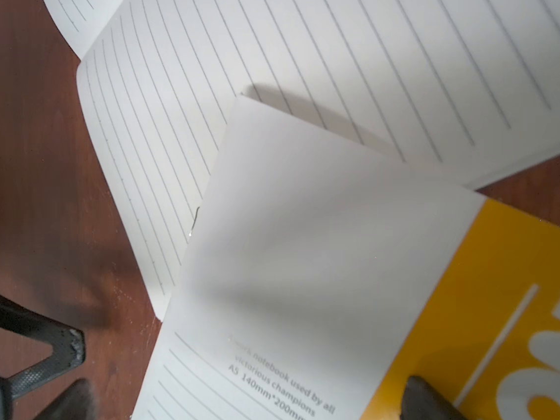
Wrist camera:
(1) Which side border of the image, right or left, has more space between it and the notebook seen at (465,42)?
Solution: Left
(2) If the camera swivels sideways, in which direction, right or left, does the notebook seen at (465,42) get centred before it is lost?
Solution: Right
